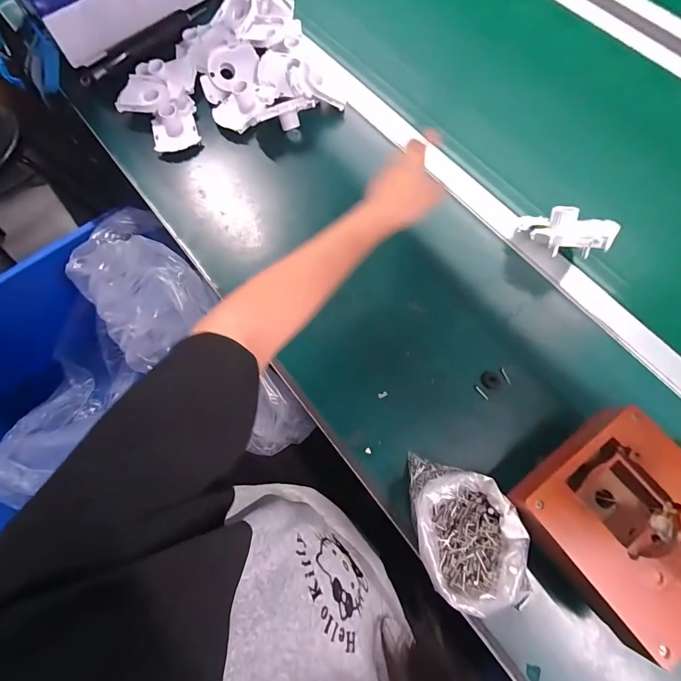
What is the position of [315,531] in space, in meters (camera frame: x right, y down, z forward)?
(-0.022, 0.154, 0.305)

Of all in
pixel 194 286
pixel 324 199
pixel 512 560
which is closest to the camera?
pixel 512 560

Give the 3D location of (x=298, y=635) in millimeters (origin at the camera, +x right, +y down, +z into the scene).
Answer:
(-27, 183, 235)

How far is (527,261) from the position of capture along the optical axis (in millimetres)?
527

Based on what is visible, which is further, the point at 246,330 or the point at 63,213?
the point at 63,213

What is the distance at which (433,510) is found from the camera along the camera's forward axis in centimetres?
37.5

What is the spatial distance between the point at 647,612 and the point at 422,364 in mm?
279

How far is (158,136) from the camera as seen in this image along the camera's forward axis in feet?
1.73

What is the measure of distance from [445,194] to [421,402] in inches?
11.55

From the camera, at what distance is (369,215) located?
37.7 cm

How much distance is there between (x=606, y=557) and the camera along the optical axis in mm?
342

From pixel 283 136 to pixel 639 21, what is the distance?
71.1 centimetres

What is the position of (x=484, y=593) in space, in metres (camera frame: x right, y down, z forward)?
(0.130, 0.230, 0.355)

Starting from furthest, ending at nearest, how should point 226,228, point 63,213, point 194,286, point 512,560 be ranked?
point 63,213 → point 226,228 → point 194,286 → point 512,560

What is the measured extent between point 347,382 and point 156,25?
2.199 ft

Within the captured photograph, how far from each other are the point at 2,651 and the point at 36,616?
0.48 inches

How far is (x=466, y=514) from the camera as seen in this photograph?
38.3 centimetres

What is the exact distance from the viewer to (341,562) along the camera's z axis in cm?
30.2

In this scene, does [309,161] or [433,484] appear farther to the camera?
[309,161]

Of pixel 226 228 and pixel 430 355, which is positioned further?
pixel 226 228

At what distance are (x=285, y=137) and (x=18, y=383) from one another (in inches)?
32.94

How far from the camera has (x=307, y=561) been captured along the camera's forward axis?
0.892 ft

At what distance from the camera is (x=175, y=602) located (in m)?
0.19
